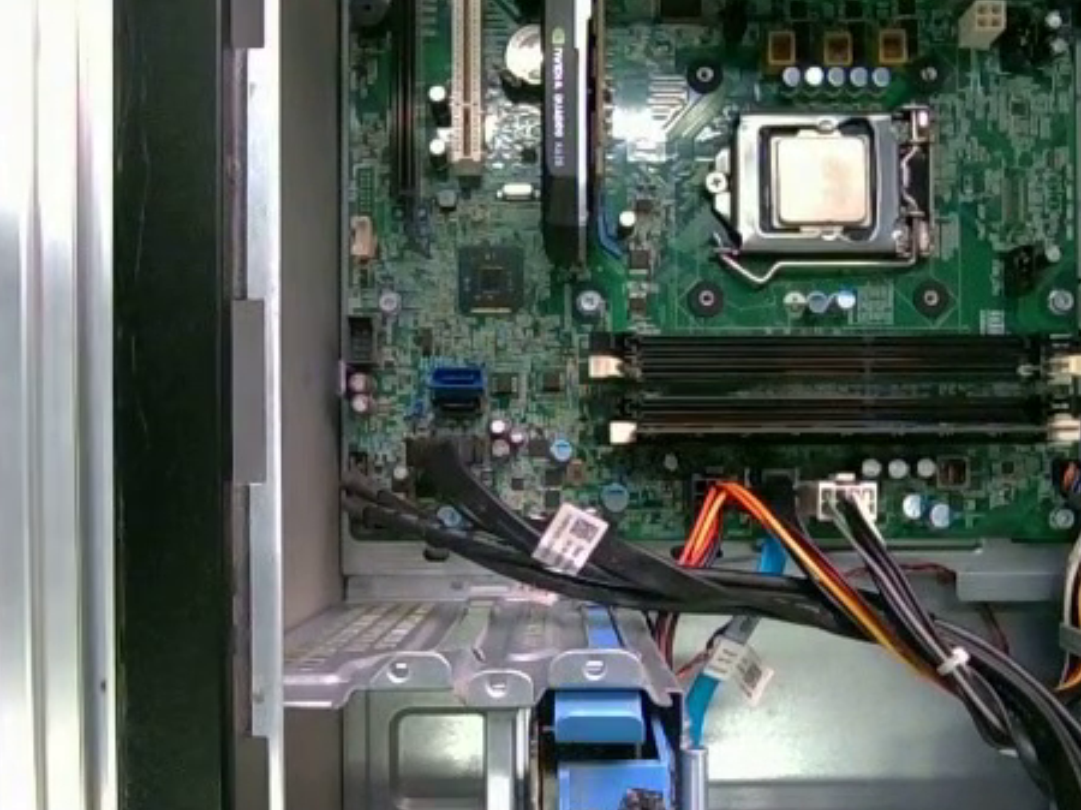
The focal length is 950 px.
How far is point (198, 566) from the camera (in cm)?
15.9
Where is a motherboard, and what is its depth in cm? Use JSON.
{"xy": [712, 205], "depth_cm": 31.4}
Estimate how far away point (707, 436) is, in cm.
30.4
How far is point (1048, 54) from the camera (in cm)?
31.3
